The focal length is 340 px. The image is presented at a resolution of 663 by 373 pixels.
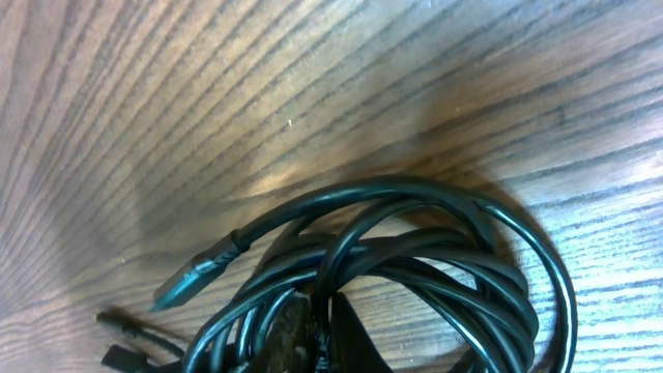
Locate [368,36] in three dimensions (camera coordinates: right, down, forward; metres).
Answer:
(0.012, -0.043, 0.098)

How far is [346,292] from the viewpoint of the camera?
0.131 m

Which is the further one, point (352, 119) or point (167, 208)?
point (167, 208)

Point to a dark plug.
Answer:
[197, 279]

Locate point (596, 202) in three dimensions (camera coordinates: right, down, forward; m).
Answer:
(0.072, 0.005, 0.090)

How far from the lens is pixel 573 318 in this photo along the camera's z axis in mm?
100

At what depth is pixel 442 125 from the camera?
0.098 meters

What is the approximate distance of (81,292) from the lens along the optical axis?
211 mm

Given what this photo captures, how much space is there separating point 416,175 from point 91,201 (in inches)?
6.60

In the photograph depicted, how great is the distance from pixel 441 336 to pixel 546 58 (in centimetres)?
9.6

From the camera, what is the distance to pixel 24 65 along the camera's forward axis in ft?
0.521

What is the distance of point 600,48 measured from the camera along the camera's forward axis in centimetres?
7.9

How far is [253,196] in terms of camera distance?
133 millimetres

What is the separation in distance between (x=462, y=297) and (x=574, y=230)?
3.7 centimetres

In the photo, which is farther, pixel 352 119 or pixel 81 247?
pixel 81 247

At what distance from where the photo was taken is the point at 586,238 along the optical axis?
0.094 meters

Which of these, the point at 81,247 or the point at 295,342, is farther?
the point at 81,247

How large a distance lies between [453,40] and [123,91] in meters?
0.130
